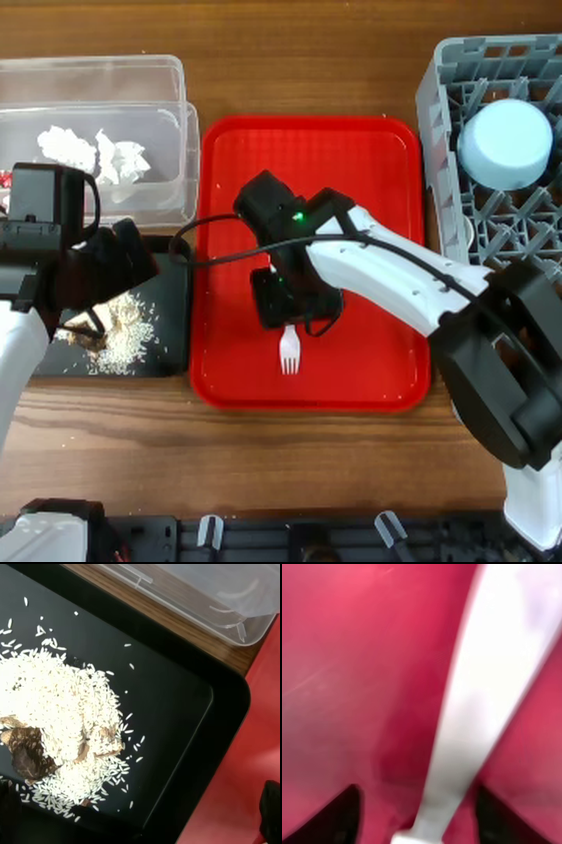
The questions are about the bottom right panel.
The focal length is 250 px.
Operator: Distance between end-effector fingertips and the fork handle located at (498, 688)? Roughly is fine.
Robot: Approximately 5 cm
